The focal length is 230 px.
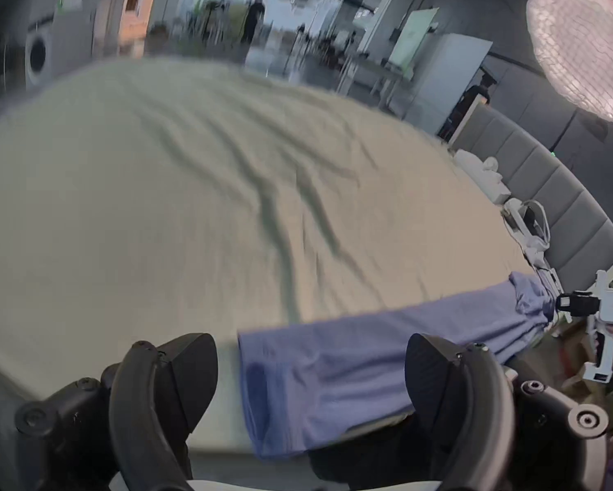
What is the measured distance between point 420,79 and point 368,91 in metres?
1.753

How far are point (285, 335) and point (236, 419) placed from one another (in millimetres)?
83

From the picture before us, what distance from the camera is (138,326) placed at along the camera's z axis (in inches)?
6.14

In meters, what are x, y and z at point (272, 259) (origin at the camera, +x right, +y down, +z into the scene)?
(-0.035, 0.015, 0.243)

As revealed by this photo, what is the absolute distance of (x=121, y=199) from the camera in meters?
0.217

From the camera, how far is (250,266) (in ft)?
0.751

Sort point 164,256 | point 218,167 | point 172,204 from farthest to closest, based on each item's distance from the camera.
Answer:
point 218,167 > point 172,204 > point 164,256

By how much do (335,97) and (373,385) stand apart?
39.72 inches

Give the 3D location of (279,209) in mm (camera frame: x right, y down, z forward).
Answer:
(-35, -45, 291)

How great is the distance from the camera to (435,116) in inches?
98.28

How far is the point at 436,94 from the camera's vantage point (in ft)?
8.066

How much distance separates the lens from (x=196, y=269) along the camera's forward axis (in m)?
0.206

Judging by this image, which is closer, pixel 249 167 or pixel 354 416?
pixel 354 416

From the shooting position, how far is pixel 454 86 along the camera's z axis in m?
2.095

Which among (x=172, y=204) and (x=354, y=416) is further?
(x=172, y=204)

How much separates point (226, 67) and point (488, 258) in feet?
3.568

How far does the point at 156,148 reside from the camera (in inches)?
11.28

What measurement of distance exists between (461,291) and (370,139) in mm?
482

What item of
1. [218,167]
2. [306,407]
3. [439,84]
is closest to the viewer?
[306,407]

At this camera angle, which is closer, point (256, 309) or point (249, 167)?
point (256, 309)

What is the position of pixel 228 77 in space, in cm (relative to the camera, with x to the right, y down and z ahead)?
(-26.7, -55.2, 61.4)

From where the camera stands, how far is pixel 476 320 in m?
0.273

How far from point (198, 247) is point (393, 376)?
0.754 ft
